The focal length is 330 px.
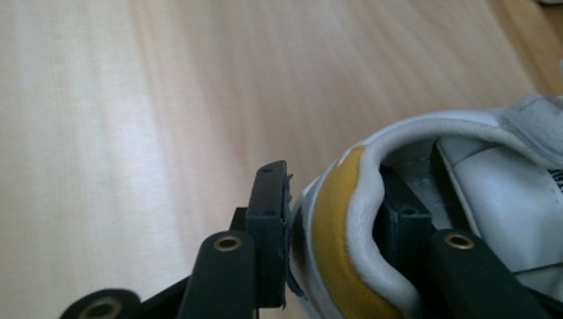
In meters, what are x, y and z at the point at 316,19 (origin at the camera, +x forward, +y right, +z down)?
(0.201, 0.021, -0.085)

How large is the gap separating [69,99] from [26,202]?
0.181 feet

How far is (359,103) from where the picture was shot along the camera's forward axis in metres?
0.183

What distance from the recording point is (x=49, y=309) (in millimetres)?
146

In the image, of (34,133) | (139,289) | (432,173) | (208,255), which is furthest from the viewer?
(34,133)

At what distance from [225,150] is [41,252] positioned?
0.309 ft

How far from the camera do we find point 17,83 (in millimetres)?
181

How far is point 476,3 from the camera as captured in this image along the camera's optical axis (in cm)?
20.9

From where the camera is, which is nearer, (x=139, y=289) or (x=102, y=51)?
(x=139, y=289)

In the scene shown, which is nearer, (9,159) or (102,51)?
(9,159)

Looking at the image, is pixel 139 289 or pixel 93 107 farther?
pixel 93 107

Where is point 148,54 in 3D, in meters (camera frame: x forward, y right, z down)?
(0.189, -0.074, -0.059)

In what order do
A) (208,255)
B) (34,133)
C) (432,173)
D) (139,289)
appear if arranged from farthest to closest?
1. (34,133)
2. (139,289)
3. (432,173)
4. (208,255)

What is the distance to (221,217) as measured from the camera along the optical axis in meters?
0.160

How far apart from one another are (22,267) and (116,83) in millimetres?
98

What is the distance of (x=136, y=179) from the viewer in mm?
166

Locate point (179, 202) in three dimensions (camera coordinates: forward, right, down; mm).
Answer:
(162, -49, 21)

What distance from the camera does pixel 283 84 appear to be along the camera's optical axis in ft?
0.609

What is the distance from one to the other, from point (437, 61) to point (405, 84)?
0.089 feet

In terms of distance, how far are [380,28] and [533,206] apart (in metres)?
0.147

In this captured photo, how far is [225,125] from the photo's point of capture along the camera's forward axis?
176 mm

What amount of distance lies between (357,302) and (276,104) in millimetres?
128

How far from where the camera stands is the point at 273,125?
6.99 inches
